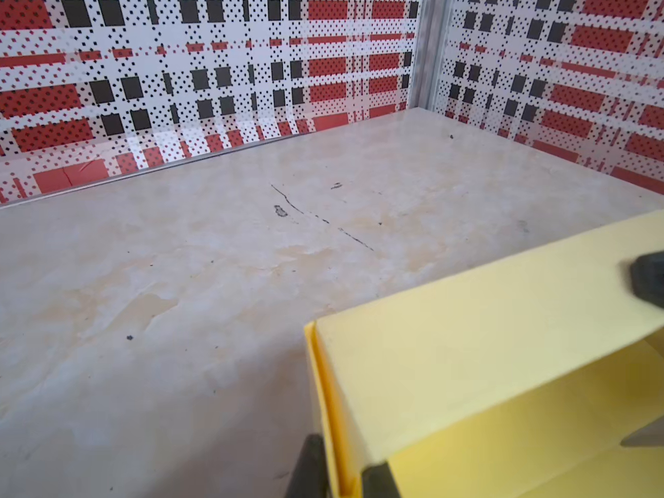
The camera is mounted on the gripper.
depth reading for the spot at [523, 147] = 48.6 cm
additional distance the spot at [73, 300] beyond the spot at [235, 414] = 5.9 cm
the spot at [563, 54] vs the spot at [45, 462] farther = The spot at [563, 54]
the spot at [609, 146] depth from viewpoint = 47.3 cm
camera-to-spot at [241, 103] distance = 48.9 cm
